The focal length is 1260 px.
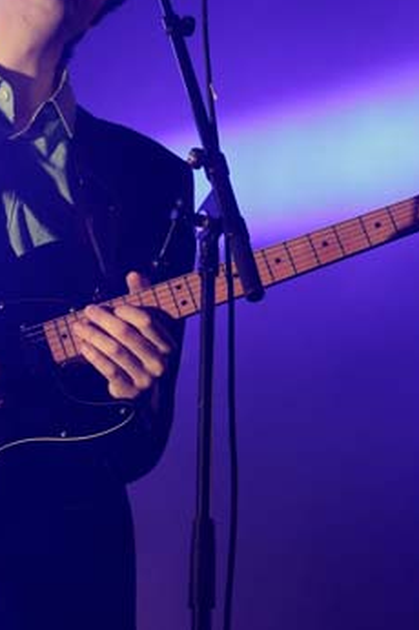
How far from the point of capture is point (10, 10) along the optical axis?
9.65 feet

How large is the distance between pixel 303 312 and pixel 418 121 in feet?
1.92

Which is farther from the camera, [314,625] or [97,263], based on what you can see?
[314,625]

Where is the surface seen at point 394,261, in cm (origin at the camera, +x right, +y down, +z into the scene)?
(49, -14, 335)

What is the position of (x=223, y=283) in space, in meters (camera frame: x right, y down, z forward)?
(0.03, -0.06, 2.54)

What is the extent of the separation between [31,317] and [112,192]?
0.41 metres

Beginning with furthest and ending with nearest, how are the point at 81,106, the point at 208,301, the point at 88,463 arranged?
the point at 81,106 > the point at 88,463 > the point at 208,301

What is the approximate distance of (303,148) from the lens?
10.9 feet

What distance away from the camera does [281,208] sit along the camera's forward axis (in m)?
3.33

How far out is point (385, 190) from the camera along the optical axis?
3.32 metres

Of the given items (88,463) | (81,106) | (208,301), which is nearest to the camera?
(208,301)

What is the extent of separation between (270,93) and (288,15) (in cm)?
21

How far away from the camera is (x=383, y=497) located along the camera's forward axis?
3.33 metres

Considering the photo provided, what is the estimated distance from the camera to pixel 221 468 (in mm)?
3347

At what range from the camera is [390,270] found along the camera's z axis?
335cm

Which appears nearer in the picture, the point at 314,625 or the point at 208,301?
the point at 208,301

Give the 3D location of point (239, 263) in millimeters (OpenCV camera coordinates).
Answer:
(50, -85, 2080)

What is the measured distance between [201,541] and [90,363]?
0.61 m

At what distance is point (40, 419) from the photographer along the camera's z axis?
8.13ft

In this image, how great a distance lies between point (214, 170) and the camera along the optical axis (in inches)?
84.0

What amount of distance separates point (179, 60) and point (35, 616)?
116cm

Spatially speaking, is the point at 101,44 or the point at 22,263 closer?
the point at 22,263

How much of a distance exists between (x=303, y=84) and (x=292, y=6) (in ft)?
0.69
